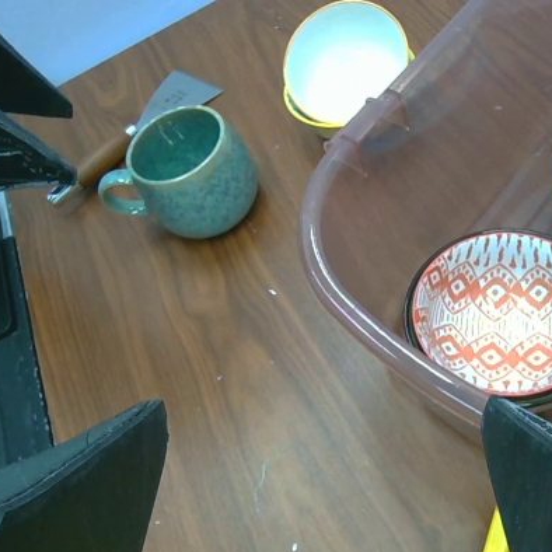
Input: How far apart are the jaw tips and the glazed teal mug (mm)?
Output: 364 mm.
Input: Estimate the straight-line distance from the gripper tips to the small red patterned bowl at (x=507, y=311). Give it in mm.
Output: 281 mm.
